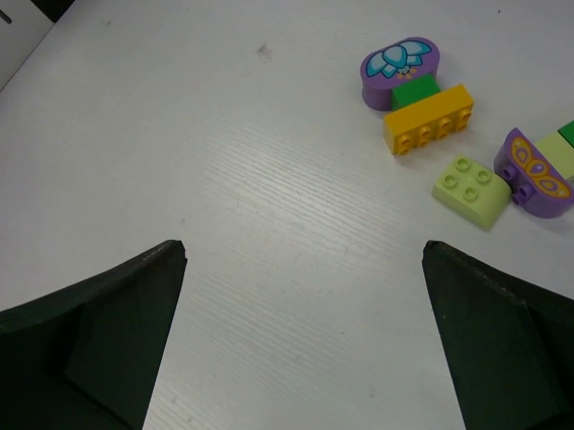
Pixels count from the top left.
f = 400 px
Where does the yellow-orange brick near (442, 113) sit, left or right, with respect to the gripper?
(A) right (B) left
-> A
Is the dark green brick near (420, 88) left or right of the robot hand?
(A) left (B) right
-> B
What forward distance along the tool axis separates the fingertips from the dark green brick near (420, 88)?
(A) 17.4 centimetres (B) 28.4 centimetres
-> A
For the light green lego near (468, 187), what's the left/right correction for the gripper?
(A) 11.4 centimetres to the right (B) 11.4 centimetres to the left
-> A
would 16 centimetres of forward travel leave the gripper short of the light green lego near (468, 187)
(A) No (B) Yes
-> A
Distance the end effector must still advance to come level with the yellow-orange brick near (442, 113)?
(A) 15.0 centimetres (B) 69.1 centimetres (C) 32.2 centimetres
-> A
